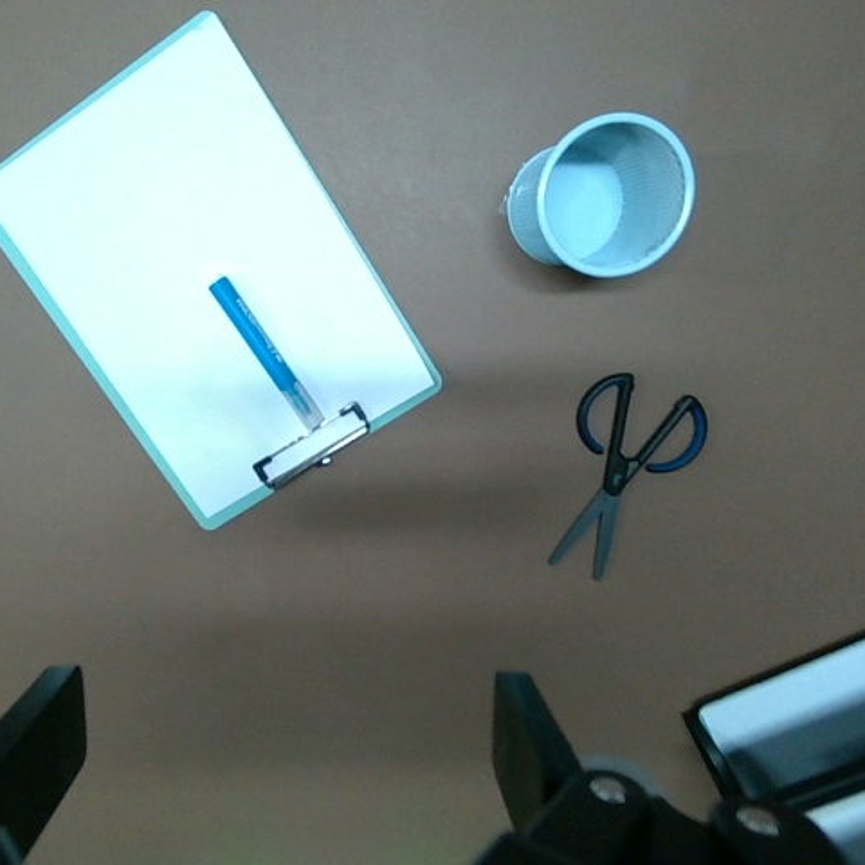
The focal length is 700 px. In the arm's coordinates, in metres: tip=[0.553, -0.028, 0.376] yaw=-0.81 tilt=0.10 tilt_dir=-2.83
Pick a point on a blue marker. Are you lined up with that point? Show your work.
Blue marker: at (254, 350)
Where the gripper would land: (342, 414)
Error right in the image: about -0.064 m
Error up in the image: about 0.049 m
Image right, in the arm's axes = (cos(yaw), sin(yaw)) = (cos(-0.81), sin(-0.81)) = (0.689, -0.724)
Image up, in the arm's axes = (-sin(yaw), cos(yaw)) = (0.724, 0.689)
Move = error right * image right + error up * image up = -0.064 * (0.689, -0.724) + 0.049 * (0.724, 0.689) = (-0.009, 0.080) m
Target = tip + move = (0.553, -0.028) + (-0.009, 0.080) = (0.544, 0.052) m
Distance to move = sqrt((-0.009)^2 + 0.080^2) = 0.081 m
Lined up (within 0.02 m)? 0.081 >= 0.02, so no
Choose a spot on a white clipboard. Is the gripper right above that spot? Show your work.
White clipboard: at (139, 199)
Where the gripper would land: (342, 414)
Error right in the image: about -0.145 m
Error up in the image: about 0.158 m
Image right, in the arm's axes = (cos(yaw), sin(yaw)) = (cos(-0.81), sin(-0.81)) = (0.689, -0.724)
Image up, in the arm's axes = (-sin(yaw), cos(yaw)) = (0.724, 0.689)
Move = error right * image right + error up * image up = -0.145 * (0.689, -0.724) + 0.158 * (0.724, 0.689) = (0.014, 0.214) m
Target = tip + move = (0.553, -0.028) + (0.014, 0.214) = (0.567, 0.186) m
Distance to move = sqrt(0.014^2 + 0.214^2) = 0.214 m
Lined up (within 0.02 m)? 0.214 >= 0.02, so no
